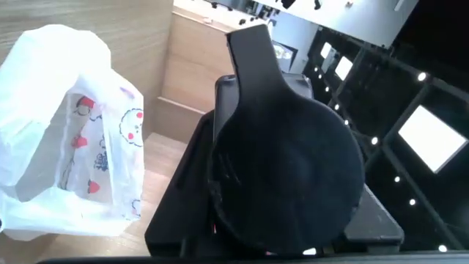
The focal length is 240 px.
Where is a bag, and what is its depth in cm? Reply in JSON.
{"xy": [72, 169], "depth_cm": 45.9}
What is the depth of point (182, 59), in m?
0.759
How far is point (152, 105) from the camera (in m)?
0.774
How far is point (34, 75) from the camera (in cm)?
26.0
